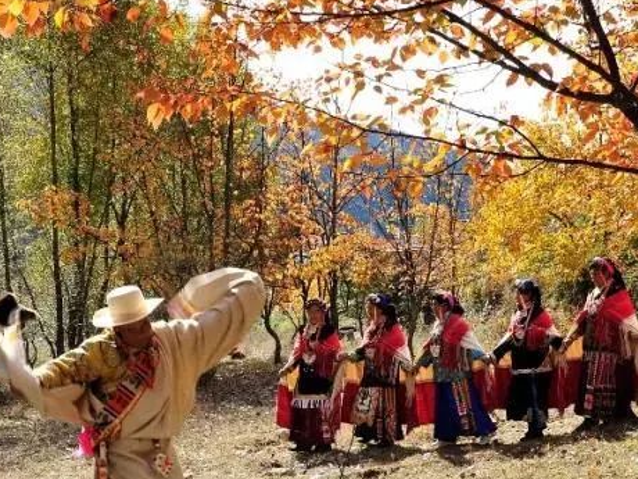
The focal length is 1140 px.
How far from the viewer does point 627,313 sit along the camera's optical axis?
1208cm

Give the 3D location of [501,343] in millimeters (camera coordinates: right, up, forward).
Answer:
(2084, -1189, 12870)

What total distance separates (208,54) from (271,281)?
19.3m

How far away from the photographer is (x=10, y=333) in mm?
6720

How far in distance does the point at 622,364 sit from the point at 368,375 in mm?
2958

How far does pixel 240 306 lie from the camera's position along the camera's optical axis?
6.59 m

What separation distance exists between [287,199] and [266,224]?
2.11m

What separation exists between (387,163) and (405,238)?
1937 centimetres

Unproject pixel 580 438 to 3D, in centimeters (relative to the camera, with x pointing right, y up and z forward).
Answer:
(274, -208, 1175)

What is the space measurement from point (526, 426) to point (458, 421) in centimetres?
136

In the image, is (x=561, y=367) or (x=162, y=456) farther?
(x=561, y=367)

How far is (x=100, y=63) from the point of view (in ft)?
71.9

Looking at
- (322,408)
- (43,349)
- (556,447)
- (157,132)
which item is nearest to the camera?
(556,447)

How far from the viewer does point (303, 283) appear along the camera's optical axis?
25986 mm

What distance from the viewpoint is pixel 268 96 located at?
5636mm

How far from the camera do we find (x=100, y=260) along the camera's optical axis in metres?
27.2

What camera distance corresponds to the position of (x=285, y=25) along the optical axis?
5.17 m

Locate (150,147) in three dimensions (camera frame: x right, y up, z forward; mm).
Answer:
(-3276, 1777, 22471)

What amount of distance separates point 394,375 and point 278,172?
14800 millimetres

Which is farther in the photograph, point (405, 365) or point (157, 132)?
point (157, 132)

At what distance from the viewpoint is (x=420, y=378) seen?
13.0 m

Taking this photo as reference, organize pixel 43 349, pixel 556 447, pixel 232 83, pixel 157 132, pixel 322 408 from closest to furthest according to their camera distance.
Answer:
pixel 232 83, pixel 556 447, pixel 322 408, pixel 157 132, pixel 43 349

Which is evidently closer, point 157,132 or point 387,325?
point 387,325
